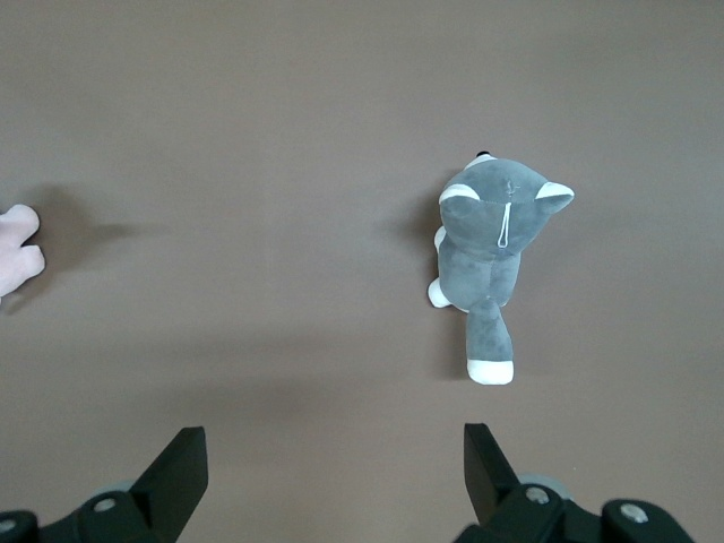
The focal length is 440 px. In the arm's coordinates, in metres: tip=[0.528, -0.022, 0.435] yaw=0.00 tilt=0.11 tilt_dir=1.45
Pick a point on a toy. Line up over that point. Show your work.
Toy: pixel (499, 203)
Going straight down, the gripper lands at: (349, 315)
Gap right in the picture ≈ 0.158 m
Gap up in the picture ≈ 0.130 m
Picture right, in the arm's axes = (cos(yaw), sin(yaw)) = (cos(0.00), sin(0.00)) = (1.000, 0.000)
Picture up, in the arm's axes = (-sin(yaw), cos(yaw)) = (0.000, 1.000)
Move = gap right * picture right + gap up * picture up = 0.158 * (1.000, 0.000) + 0.130 * (0.000, 1.000) = (0.158, 0.130) m
Goal = tip + move = (0.528, -0.022) + (0.158, 0.130) = (0.686, 0.108) m
Length of the move = sqrt(0.158^2 + 0.130^2) = 0.205 m
Lined up to begin with (within 0.02 m)? 0.205 >= 0.02, so no
